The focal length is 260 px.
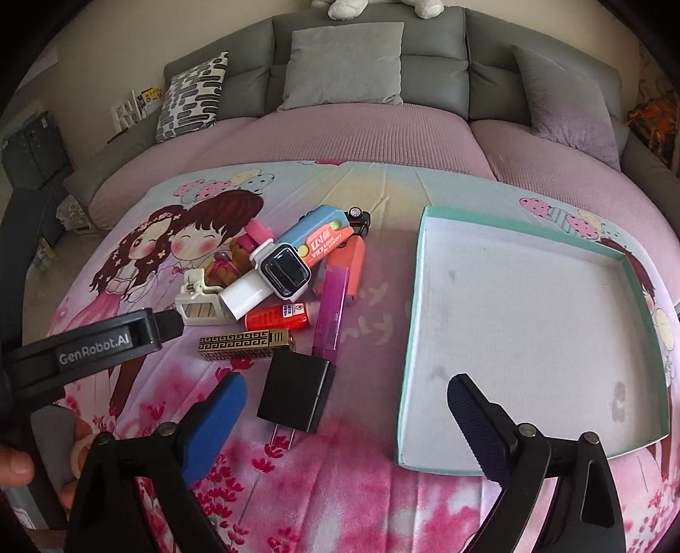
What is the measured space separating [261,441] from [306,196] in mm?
292

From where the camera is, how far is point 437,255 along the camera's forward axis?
24.6 cm

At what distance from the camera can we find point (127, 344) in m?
0.081

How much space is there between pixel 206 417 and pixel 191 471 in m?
0.021

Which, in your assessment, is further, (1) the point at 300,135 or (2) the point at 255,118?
(2) the point at 255,118

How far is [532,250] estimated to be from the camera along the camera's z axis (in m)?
0.237

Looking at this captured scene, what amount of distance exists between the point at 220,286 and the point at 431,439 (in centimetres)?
22.6

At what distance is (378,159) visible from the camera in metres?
0.417

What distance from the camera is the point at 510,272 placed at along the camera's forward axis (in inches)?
8.80

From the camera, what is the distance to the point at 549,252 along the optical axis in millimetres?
231

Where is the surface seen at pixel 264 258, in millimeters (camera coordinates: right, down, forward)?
(-62, -32, 194)

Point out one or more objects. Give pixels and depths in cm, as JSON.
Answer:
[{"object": "bed", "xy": [340, 489], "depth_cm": 14.1}, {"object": "gold patterned case", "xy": [242, 343], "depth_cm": 19.3}, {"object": "little black toy car", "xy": [359, 217], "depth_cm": 25.3}, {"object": "white hair clip", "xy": [198, 300], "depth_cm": 20.8}, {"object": "smartwatch", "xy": [284, 271], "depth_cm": 20.1}, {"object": "purple stick", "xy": [332, 313], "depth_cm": 20.2}]

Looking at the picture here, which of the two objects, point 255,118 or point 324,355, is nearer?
point 324,355

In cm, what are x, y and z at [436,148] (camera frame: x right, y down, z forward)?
(18.1, -30.1, 43.1)

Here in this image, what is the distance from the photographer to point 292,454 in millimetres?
158

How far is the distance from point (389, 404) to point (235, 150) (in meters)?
0.634

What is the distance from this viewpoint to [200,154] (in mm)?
620
